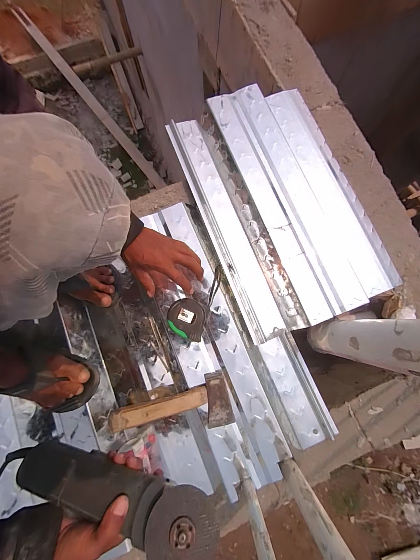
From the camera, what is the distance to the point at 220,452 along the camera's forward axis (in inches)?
17.05

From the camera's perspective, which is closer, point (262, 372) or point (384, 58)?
point (262, 372)

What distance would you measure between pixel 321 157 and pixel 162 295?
53.4 centimetres

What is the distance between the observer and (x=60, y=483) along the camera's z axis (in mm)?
302

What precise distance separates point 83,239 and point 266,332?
449 millimetres

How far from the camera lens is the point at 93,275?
0.51m

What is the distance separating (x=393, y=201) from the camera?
57.5 centimetres

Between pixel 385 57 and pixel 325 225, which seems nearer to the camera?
pixel 325 225

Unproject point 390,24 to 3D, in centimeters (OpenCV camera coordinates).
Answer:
(87.5, -123.7, 110.1)

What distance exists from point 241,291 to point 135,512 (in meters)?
0.40

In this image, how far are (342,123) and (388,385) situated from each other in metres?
0.67

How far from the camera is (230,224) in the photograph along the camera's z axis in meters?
0.56

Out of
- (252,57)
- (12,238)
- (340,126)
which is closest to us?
(12,238)

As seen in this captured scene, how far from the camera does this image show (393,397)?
492 mm

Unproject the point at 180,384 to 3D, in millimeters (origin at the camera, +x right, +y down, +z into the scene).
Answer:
(-65, 226, 493)

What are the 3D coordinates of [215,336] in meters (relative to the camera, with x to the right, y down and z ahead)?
(0.012, 0.119, 0.476)

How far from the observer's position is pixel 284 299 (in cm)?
50.4

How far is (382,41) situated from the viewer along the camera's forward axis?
1.17 meters

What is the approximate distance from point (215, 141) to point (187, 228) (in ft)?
0.82

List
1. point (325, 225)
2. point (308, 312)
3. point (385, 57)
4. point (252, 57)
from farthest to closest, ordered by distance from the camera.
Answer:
point (385, 57), point (252, 57), point (325, 225), point (308, 312)

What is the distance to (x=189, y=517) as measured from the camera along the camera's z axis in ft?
0.90

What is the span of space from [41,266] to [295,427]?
0.55 metres

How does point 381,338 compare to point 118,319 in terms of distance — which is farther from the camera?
point 118,319
